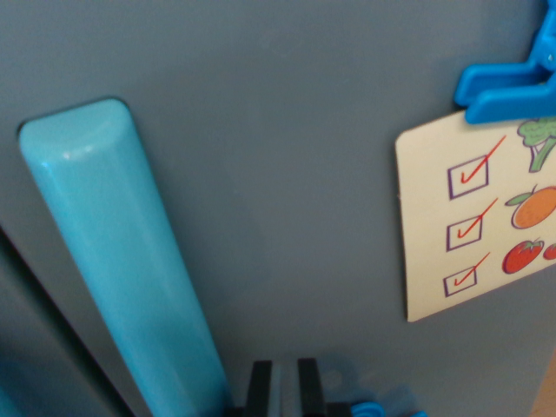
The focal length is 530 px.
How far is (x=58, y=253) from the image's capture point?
0.430 ft

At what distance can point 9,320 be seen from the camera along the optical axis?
13.8 cm

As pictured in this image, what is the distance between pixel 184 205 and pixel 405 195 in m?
0.063

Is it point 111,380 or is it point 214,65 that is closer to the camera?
point 214,65

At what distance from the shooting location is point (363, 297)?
177 millimetres

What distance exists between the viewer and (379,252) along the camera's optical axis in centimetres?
16.6

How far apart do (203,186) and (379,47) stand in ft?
0.175

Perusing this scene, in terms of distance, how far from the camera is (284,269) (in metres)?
0.158

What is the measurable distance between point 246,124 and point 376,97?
3.4 centimetres

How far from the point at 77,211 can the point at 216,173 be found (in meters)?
0.035

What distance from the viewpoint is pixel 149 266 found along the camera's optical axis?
11.8cm

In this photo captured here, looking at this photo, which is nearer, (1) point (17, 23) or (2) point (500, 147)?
(1) point (17, 23)

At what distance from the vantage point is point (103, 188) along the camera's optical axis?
0.108 m

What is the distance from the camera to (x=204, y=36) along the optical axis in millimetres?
111

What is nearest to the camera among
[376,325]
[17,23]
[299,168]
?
[17,23]

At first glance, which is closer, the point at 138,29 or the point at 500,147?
the point at 138,29

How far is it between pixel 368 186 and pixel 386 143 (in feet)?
0.044

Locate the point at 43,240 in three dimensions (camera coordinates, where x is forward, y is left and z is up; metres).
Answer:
(0.128, 0.057, -0.006)

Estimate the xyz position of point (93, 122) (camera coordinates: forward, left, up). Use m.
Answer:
(0.109, 0.038, 0.019)

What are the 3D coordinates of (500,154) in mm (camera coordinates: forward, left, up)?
(155, -64, 17)

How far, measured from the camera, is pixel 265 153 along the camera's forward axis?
132mm

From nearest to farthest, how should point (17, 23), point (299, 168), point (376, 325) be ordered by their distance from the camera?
point (17, 23)
point (299, 168)
point (376, 325)

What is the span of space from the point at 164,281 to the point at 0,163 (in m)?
0.043
